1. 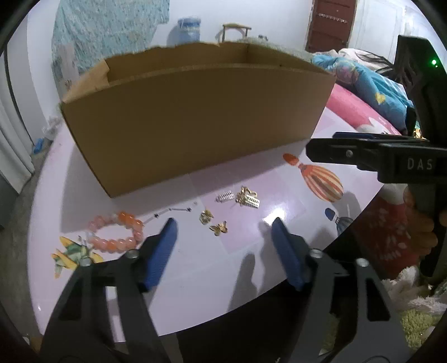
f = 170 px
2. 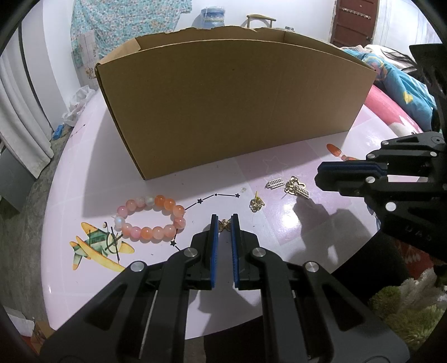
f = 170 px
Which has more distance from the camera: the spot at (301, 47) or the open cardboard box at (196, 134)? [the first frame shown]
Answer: The spot at (301, 47) is farther.
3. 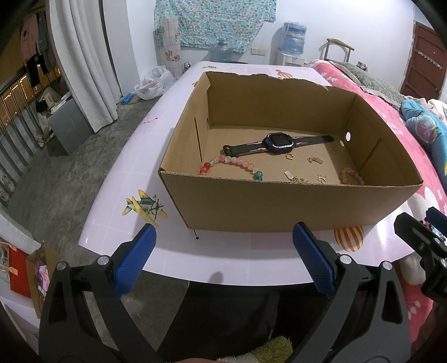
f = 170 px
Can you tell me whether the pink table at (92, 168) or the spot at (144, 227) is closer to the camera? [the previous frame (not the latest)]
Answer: It looks like the spot at (144, 227) is nearer.
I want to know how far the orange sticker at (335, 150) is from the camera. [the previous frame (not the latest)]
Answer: Roughly 184 millimeters.
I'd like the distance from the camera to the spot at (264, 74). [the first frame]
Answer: The camera is 124 millimeters from the spot at (264, 74).
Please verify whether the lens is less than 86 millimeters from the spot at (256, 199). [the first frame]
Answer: No
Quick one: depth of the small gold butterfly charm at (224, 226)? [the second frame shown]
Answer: About 129 millimeters from the camera.
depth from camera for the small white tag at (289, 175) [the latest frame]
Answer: Around 266 millimeters.
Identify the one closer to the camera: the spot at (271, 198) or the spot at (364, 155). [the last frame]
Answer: The spot at (271, 198) sits closer.
